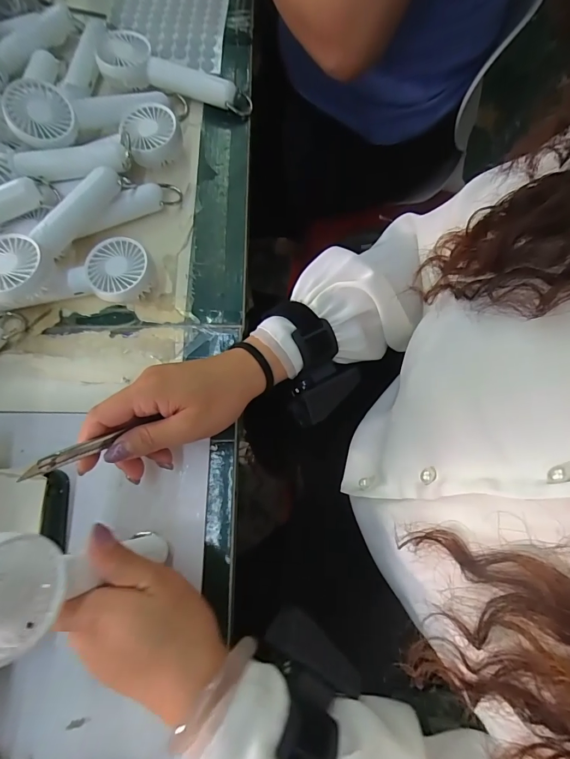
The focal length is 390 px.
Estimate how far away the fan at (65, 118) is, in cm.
37.1
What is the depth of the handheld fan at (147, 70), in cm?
40.3
